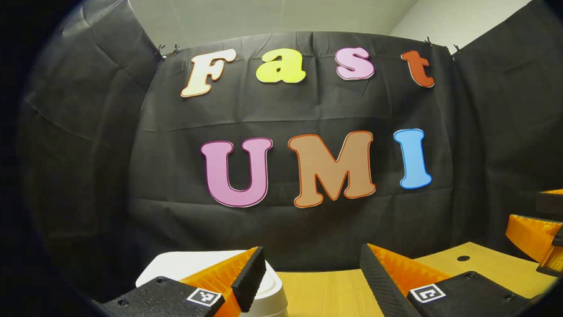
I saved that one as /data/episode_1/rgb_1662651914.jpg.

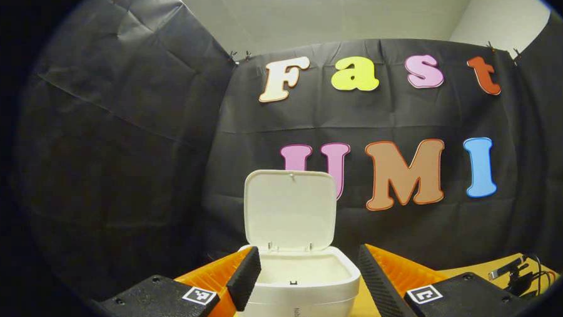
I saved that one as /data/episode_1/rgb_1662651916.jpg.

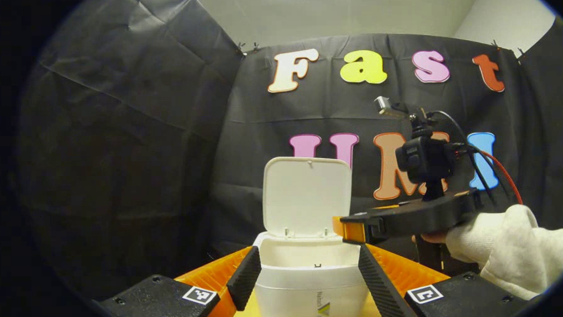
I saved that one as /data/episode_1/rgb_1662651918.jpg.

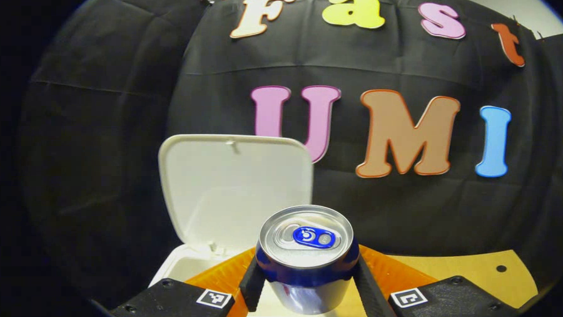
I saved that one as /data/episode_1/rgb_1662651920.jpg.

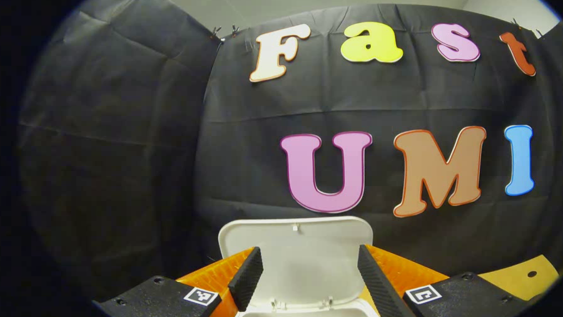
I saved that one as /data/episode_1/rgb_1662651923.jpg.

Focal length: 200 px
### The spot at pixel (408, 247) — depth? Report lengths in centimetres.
53.1

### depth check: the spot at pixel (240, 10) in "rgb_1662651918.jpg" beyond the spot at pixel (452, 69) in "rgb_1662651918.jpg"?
Yes

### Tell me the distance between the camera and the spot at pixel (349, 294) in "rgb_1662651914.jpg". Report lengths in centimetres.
48.3

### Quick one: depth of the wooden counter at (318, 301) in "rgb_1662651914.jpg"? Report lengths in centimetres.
47.3

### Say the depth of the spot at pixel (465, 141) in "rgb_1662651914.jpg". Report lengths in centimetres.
63.2

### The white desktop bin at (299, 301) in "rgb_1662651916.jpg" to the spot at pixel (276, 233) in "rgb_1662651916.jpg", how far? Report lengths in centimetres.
19.3

